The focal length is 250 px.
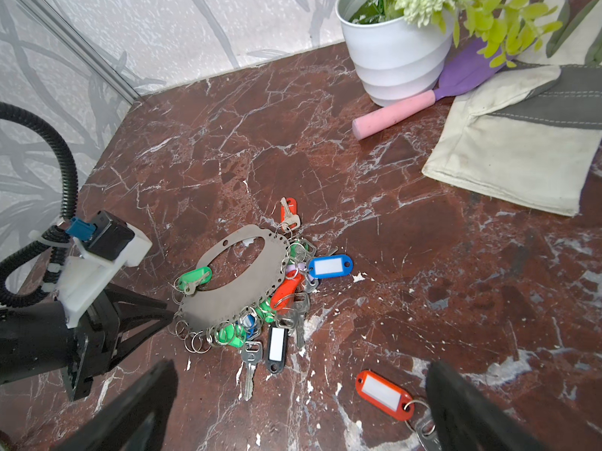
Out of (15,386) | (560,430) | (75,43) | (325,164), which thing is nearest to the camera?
(560,430)

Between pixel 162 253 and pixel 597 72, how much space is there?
1.857ft

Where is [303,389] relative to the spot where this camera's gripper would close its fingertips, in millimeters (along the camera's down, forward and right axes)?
(99, 152, 5)

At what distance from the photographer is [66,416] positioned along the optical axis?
1.118 ft

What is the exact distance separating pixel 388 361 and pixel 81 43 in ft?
3.07

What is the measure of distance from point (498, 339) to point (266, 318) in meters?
0.21

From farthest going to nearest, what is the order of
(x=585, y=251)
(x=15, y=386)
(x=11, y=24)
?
(x=11, y=24)
(x=15, y=386)
(x=585, y=251)

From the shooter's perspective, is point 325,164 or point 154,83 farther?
point 154,83

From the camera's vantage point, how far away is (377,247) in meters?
0.28

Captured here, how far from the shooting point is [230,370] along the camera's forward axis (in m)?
0.28

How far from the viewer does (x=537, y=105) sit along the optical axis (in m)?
0.27

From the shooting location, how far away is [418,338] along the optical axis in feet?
0.75

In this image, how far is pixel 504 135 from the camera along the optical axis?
0.27m

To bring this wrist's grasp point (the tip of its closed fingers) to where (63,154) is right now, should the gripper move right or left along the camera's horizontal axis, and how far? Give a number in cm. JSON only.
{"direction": "left", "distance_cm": 18.2}

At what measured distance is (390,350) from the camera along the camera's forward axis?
23.2 cm

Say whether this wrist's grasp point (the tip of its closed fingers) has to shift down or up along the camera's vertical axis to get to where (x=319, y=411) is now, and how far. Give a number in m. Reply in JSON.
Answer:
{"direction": "down", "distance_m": 0.109}

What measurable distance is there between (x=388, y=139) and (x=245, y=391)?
0.33m

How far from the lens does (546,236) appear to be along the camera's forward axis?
0.738ft

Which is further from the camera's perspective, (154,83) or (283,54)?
(154,83)

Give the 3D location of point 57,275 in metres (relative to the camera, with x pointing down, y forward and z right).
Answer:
(0.039, 0.210, -0.204)

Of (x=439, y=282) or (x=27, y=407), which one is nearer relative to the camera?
(x=439, y=282)

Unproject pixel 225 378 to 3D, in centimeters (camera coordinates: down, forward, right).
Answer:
(15.9, 28.0, -8.4)

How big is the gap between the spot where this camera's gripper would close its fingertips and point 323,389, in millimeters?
175

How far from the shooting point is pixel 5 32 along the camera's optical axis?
545 mm

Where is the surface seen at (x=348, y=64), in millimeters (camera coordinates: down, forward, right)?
(-251, 425, 79)

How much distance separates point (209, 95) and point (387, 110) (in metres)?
0.42

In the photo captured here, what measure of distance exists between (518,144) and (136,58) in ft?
2.72
